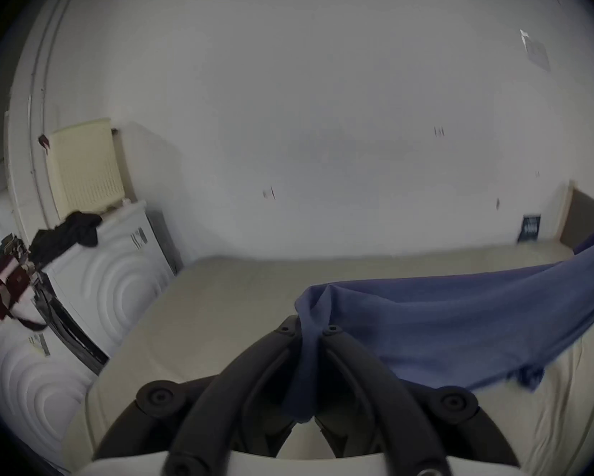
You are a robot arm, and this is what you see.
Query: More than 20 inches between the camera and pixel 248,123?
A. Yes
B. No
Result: A
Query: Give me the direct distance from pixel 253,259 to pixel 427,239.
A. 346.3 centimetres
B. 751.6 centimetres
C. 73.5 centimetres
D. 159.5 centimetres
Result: C
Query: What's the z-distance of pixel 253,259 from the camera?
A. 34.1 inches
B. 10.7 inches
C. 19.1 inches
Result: A
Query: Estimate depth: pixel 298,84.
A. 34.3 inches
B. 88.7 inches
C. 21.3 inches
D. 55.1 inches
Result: C
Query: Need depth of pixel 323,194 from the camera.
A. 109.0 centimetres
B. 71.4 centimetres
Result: B
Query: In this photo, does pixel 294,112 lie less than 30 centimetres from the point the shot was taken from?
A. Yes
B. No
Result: B
